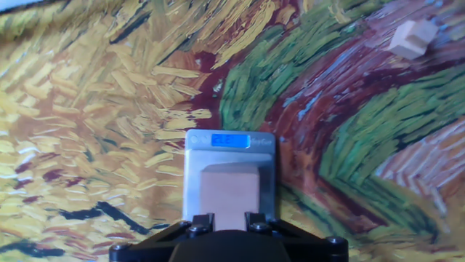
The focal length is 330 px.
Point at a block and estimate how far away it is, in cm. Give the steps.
Pixel: (229, 180)
Opposite edges: (200, 196), (259, 196)
Size in pixels = 259 − 200 = 59 px
Real size ≈ 5.7 cm
Depth = focal length × real size / size in pixels = 330 × 5.7 / 59 = 31.9 cm
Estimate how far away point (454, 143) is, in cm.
37.5
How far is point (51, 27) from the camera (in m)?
0.394
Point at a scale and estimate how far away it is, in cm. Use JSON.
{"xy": [216, 148], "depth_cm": 38.1}
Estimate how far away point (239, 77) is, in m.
0.392
